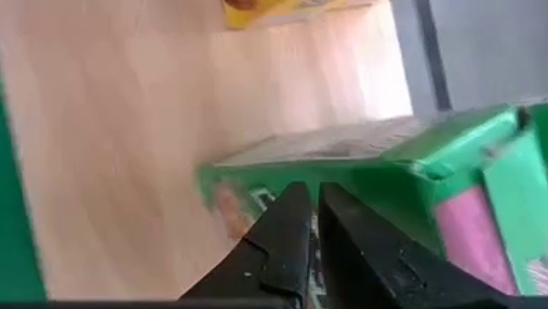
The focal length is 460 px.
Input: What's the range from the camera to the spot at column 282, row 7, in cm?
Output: The spot at column 282, row 7 appears at a camera distance of 17.3 cm.
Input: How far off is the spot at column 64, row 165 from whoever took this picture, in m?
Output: The estimated depth of the spot at column 64, row 165 from the camera is 0.166 m.
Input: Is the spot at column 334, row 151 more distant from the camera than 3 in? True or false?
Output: True.
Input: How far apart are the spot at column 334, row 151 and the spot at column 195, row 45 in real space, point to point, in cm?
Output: The spot at column 195, row 45 lies at a distance from the spot at column 334, row 151 of about 9.6 cm.
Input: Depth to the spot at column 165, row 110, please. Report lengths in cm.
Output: The camera sees the spot at column 165, row 110 at a depth of 18.5 cm.
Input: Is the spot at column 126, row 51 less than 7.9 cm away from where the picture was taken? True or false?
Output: False.
